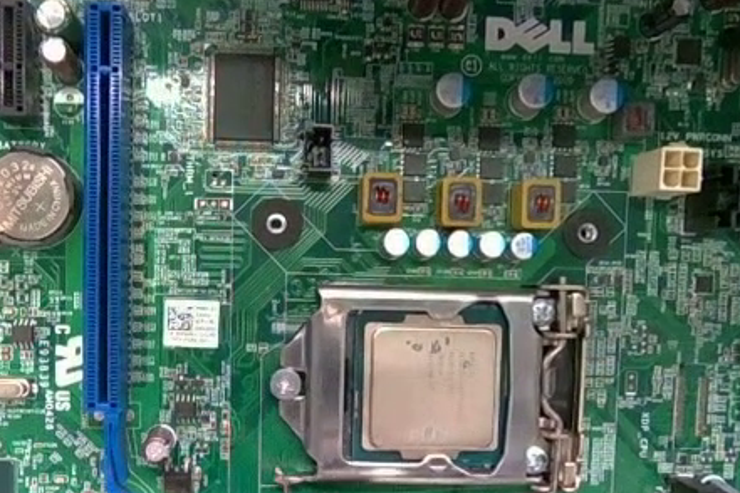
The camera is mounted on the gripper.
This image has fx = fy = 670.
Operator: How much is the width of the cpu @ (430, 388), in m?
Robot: Approximately 0.032m
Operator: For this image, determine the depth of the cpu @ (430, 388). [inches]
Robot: Approximately 6.2in
